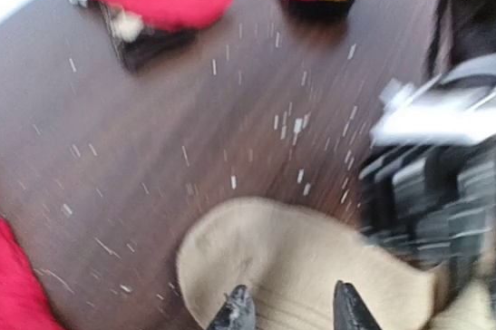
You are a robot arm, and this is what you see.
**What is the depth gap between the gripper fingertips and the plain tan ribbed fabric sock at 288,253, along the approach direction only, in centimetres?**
Approx. 5.6 cm

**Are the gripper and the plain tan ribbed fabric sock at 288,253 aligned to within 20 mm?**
Nope

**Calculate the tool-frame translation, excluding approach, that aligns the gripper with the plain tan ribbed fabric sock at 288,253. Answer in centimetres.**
Left 0.3 cm, then down 3.7 cm

